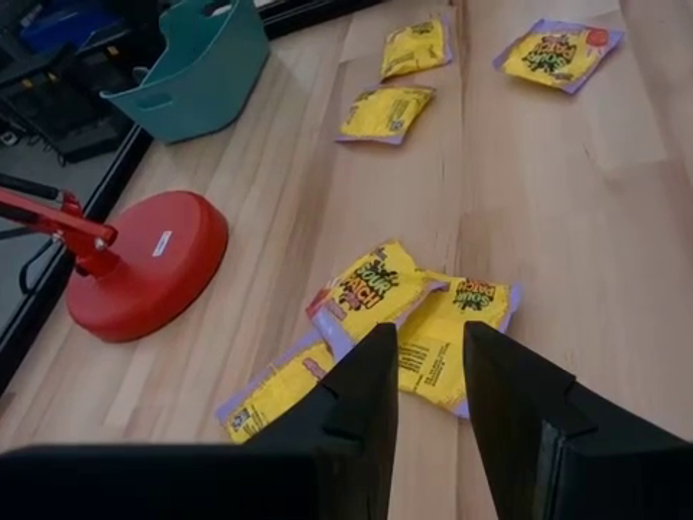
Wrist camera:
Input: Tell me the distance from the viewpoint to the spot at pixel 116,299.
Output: 38 centimetres
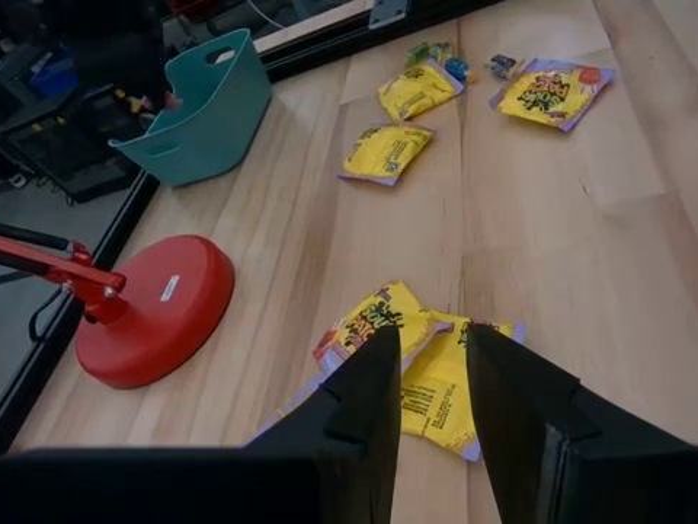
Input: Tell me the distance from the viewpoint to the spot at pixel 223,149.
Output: 54 centimetres
